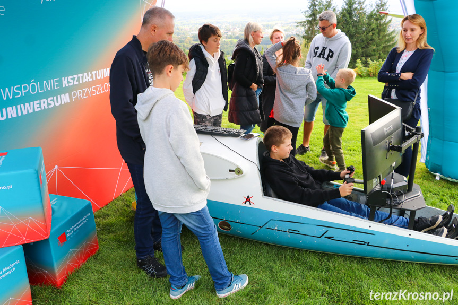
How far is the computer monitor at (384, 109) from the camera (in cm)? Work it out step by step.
Edge pixels: (368, 108), (399, 108)
Actual size: about 28.6 cm
Size in the image = 399 - 368 = 31 px
Focal length: about 340 px
Distance = focal length * actual size / size in the image = 340 * 28.6 / 31 = 313.7 cm
